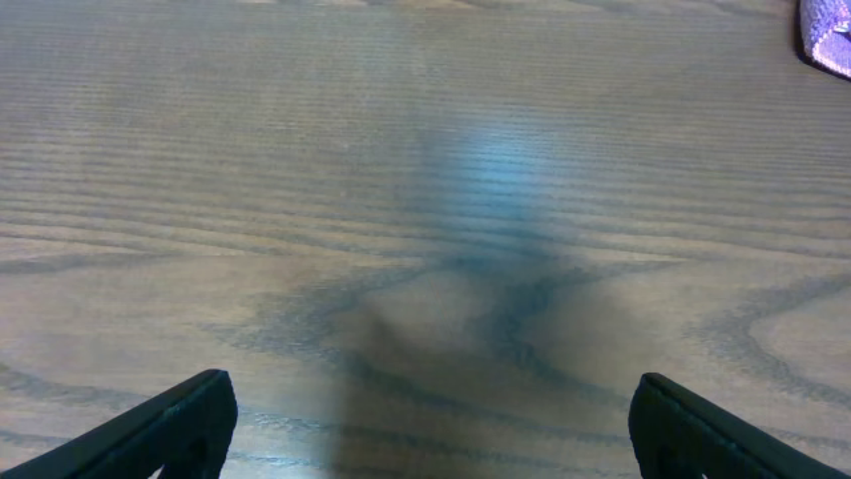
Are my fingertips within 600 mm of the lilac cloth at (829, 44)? yes
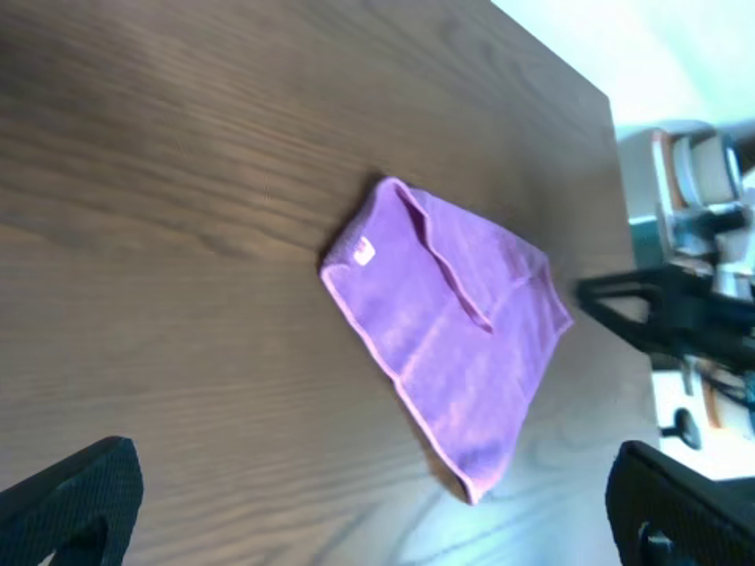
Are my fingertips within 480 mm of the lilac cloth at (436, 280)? yes
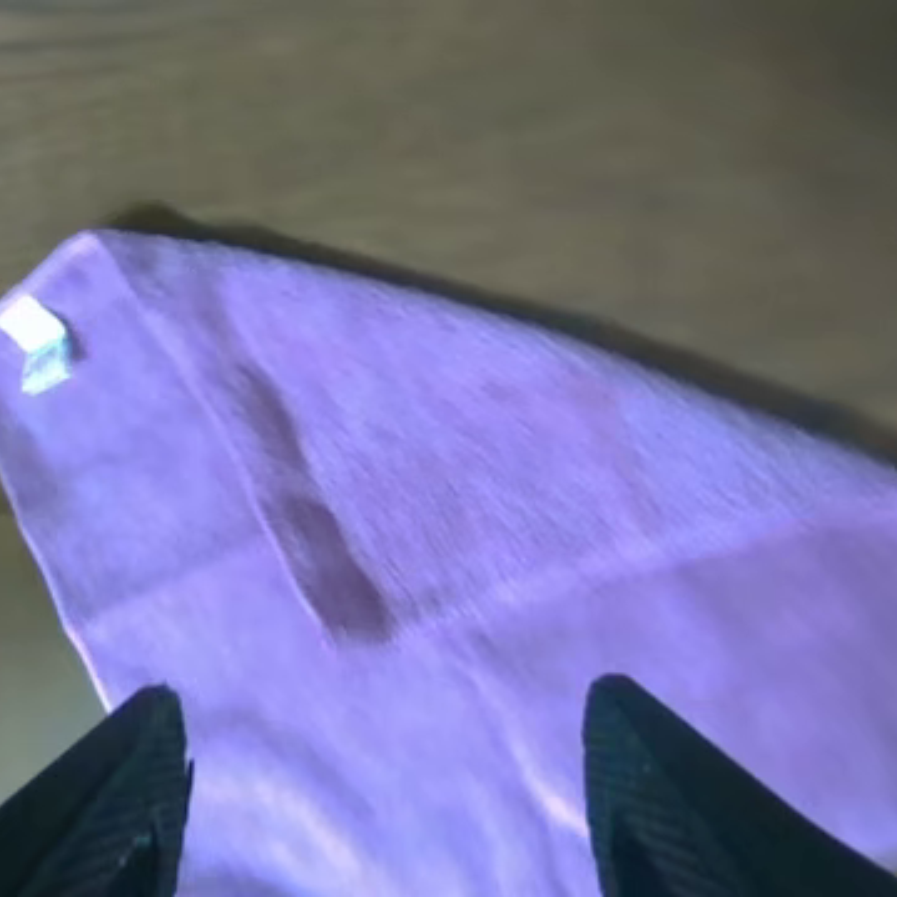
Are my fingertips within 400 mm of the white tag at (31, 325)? yes
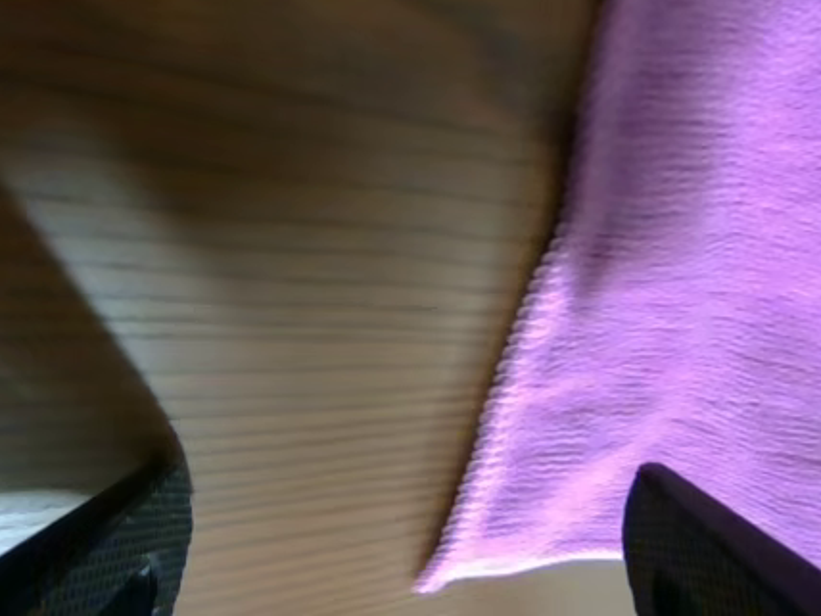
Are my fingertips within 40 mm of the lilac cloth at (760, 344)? no
